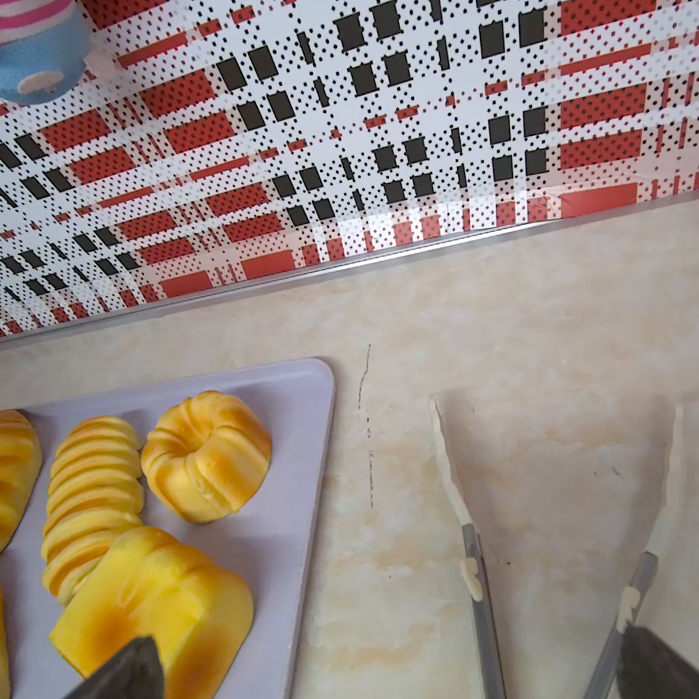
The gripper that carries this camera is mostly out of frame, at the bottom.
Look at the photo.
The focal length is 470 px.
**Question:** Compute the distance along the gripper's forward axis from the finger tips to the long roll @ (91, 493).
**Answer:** 22.0 centimeters ahead.

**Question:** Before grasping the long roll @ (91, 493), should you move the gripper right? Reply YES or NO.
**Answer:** NO

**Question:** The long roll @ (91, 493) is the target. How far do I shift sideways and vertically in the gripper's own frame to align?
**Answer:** Move the gripper 22.1 centimeters to the left and 12.4 centimeters down.

